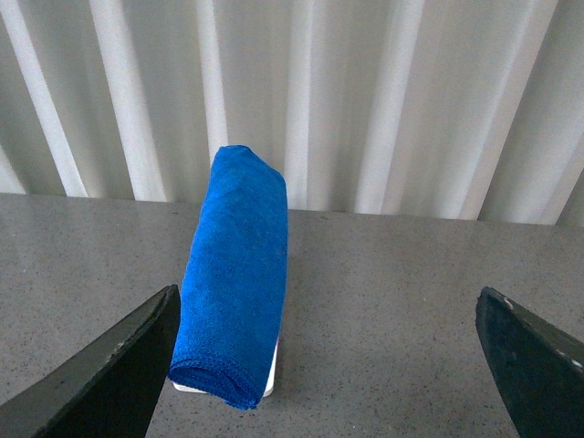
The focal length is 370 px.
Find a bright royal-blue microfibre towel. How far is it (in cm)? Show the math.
Pixel: (234, 283)
Opposite edges: (186, 268), (285, 284)
Size in the image = √((285 − 186)² + (284 − 268)²) = 100 px
Physical size ≈ 8.9 cm
Distance from the camera = focal length × physical size ÷ size in the image = 370 × 8.9 ÷ 100 = 32.9 cm
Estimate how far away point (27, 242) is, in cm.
59.2
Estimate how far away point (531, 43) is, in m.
0.537
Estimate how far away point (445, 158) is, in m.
0.672
